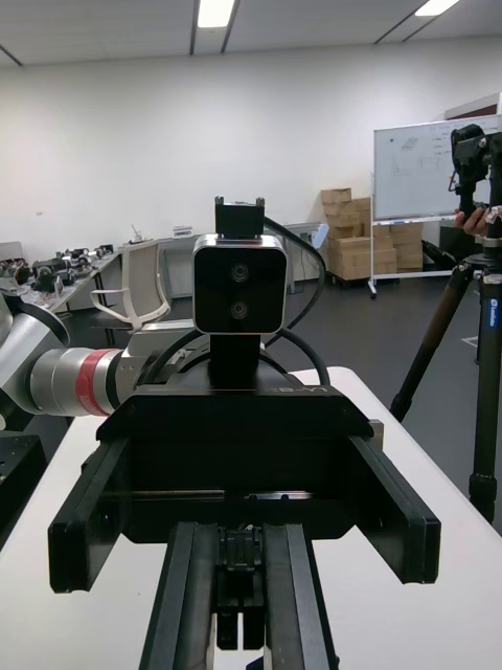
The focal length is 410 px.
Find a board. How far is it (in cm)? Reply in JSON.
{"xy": [408, 171], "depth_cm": 416.8}
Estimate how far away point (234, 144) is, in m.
4.762
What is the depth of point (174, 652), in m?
0.072
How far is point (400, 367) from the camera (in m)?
2.789
